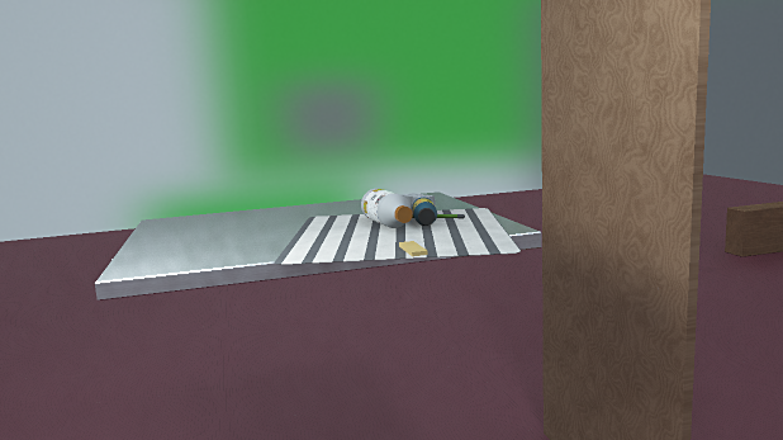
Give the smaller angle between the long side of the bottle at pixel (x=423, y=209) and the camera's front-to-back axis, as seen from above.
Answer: ~1 deg
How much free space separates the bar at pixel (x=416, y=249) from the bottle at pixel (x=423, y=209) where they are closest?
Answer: ~12.1cm
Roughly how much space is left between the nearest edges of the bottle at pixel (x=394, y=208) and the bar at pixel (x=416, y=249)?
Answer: ~10.0cm
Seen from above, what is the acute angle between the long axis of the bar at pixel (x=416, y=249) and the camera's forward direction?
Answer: ~14 deg
